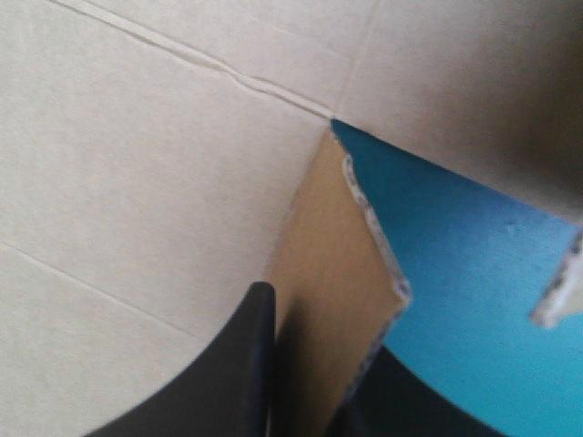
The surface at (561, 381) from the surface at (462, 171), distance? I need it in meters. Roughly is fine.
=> Approximately 0.08 m.
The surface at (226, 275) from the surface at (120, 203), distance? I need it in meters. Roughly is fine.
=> Approximately 0.05 m.
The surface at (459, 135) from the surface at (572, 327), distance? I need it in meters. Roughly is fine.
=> Approximately 0.07 m.
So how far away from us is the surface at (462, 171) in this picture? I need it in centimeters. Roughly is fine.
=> Approximately 14 cm.
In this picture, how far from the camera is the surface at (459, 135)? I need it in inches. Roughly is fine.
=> Approximately 5 in.
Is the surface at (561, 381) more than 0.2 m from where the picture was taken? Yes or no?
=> No.
